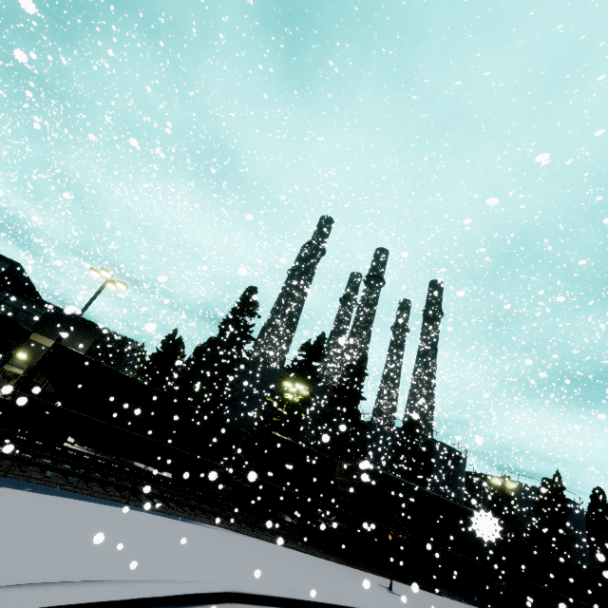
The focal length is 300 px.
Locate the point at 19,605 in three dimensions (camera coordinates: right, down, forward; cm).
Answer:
(-354, 376, 379)

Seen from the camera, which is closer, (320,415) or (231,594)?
(231,594)

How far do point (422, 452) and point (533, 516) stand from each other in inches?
751

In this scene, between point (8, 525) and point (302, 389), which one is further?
point (302, 389)

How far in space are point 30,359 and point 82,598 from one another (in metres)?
23.0

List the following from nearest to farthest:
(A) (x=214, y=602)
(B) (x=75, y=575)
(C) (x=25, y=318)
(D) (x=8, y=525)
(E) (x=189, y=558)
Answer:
(B) (x=75, y=575) → (D) (x=8, y=525) → (A) (x=214, y=602) → (E) (x=189, y=558) → (C) (x=25, y=318)

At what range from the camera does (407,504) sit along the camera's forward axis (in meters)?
19.0

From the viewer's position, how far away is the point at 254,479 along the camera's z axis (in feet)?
16.4

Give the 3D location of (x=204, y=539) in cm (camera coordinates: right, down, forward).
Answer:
(-329, 779, 1007)

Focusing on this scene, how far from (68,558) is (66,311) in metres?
4.58

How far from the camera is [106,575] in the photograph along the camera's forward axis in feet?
17.6

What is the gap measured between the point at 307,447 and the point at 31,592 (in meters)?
19.4

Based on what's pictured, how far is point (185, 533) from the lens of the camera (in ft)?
32.4

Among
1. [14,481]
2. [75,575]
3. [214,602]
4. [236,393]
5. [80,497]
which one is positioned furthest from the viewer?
[236,393]

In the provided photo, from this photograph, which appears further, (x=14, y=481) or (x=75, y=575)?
(x=14, y=481)

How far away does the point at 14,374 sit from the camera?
67.5ft

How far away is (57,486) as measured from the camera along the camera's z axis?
32.8ft

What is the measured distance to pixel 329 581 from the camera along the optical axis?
35.7 feet

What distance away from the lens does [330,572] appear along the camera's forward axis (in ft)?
40.7

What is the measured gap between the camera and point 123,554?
6.52 meters

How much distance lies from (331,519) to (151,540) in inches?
501

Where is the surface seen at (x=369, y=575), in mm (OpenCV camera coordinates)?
(3191, 13299, 14906)

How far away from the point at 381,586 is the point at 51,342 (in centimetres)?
2516
